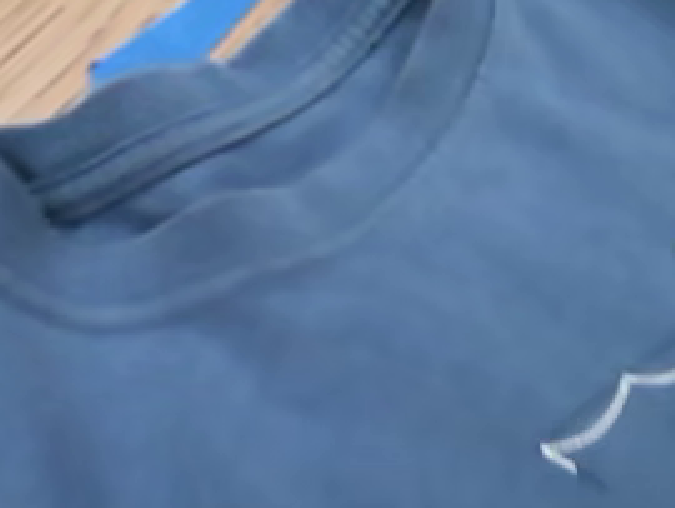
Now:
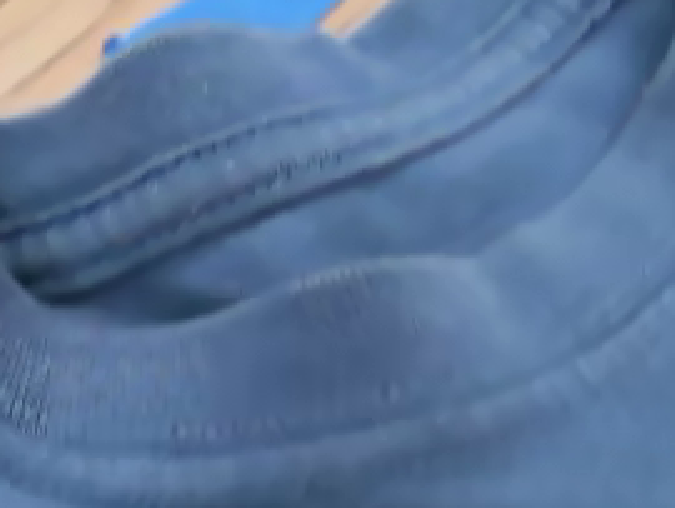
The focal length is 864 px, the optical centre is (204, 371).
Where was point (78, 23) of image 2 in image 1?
[73, 53]
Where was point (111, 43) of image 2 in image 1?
[92, 66]
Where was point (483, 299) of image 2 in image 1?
[293, 204]
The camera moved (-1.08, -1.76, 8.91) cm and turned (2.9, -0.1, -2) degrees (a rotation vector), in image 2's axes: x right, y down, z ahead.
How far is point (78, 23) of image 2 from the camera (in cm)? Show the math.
Same point in image 1: (73, 53)
Lens distortion: small
With the camera's turn undone = (73, 53) rotated by (-2.9, 0.1, 2) degrees = (87, 98)
Parallax in y = 98 - 23 = 75 px
Pixels from centre = 98 - 371 = -273 px
Depth = (focal length · move down - pixels from centre · move ahead) / parallax = (864 · (-1.76) - (-273) · 8.91) / 75 = (-1520.64 - (-2432.43)) / 75 = 911.79 / 75 = 12.2 cm
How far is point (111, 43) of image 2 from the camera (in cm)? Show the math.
Same point in image 1: (92, 66)
Lens distortion: small
With the camera's turn undone = (92, 66) rotated by (-2.9, 0.1, 2) degrees = (105, 111)
Parallax in y = 111 - 43 = 68 px
Pixels from centre = 111 - 371 = -260 px
Depth = (focal length · move down - pixels from centre · move ahead) / parallax = (864 · (-1.76) - (-260) · 8.91) / 68 = (-1520.64 - (-2316.6)) / 68 = 795.96 / 68 = 11.7 cm
